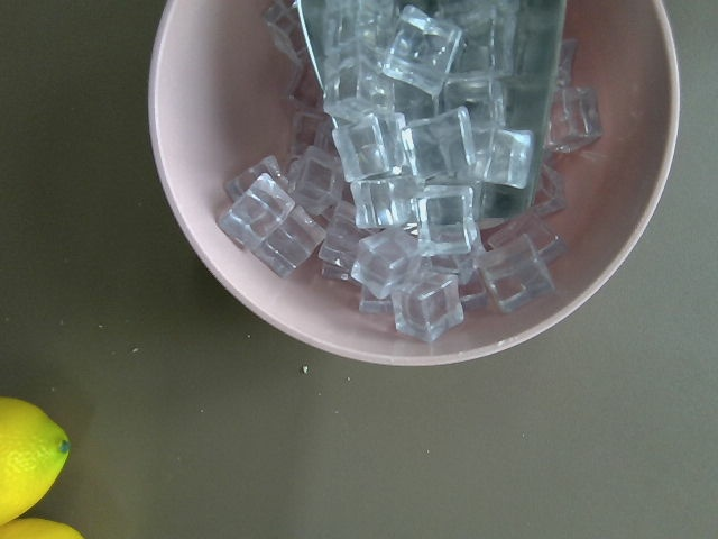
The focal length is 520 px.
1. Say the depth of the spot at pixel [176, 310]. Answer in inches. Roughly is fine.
12 inches
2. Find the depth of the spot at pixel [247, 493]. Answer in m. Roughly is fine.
0.30 meters
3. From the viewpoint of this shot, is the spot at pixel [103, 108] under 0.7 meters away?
Yes
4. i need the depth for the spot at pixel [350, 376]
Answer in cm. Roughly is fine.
30 centimeters
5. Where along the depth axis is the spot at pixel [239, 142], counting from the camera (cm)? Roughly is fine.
25 centimeters
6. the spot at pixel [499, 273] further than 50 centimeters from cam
No
